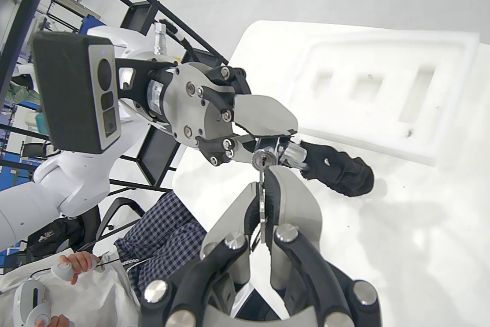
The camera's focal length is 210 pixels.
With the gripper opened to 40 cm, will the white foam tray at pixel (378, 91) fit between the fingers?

yes

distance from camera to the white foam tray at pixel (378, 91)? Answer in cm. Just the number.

35.7

